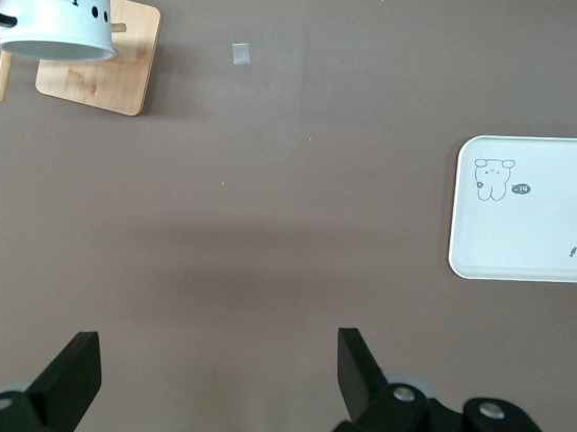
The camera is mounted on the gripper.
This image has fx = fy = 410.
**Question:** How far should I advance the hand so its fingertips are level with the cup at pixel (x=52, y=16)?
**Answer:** Close to 17 cm.

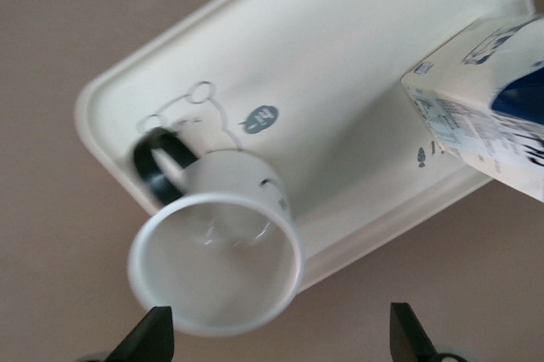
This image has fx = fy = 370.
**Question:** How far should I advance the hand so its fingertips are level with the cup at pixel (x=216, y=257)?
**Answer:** Close to 11 cm.

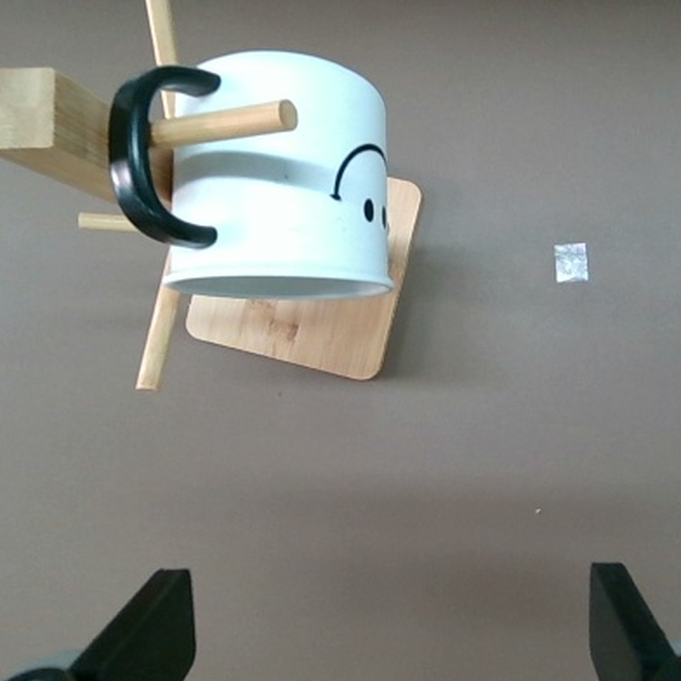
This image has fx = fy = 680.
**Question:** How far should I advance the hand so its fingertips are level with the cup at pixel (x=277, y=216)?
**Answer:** Close to 9 cm.

